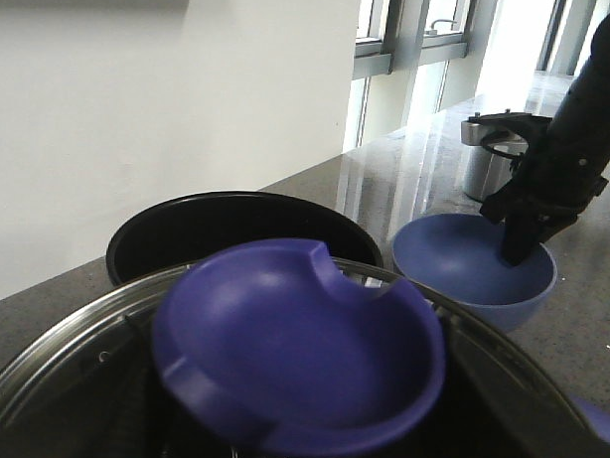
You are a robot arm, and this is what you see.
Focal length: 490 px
Between the spot at (324, 425) and the spot at (545, 264), what's closest to the camera? Answer: The nearer one is the spot at (324, 425).
Between the spot at (402, 206) and the spot at (227, 93), what's closest to the camera? Answer: The nearer one is the spot at (227, 93).
Between the spot at (283, 285) and the spot at (574, 241), what's closest to the camera? Answer: The nearer one is the spot at (283, 285).
Looking at this photo, what's the depth of the spot at (100, 392)? Roughly is fine. Answer: The spot at (100, 392) sits about 85 millimetres away.
